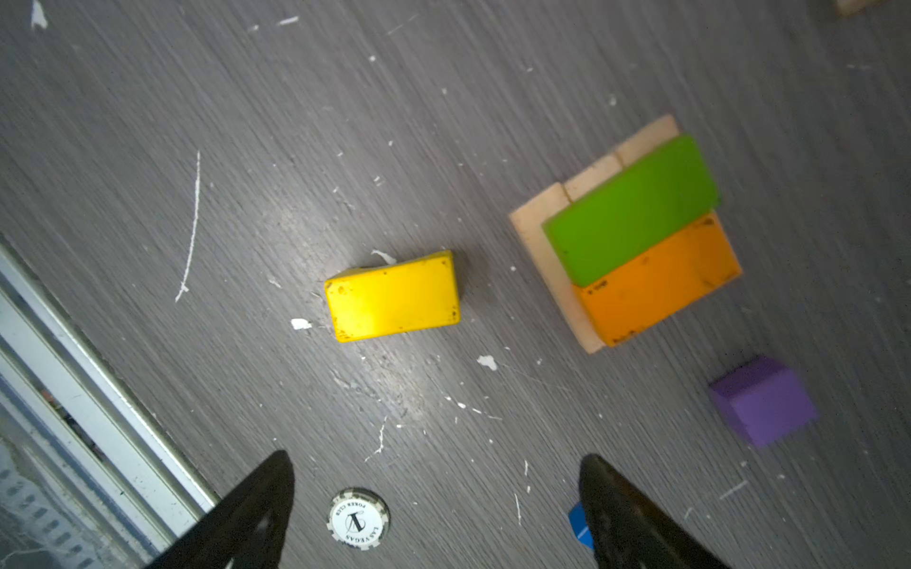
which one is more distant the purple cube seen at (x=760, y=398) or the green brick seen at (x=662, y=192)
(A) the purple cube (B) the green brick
A

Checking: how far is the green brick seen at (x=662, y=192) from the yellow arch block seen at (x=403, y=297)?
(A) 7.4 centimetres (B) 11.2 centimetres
B

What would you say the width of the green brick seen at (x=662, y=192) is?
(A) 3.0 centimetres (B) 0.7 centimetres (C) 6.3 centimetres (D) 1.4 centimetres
A

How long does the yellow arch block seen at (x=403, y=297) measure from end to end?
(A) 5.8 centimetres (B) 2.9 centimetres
A

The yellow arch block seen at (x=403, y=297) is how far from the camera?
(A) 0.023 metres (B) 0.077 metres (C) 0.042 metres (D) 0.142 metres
D

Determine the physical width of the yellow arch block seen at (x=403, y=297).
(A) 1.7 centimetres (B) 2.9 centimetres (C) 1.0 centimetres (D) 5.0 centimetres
B

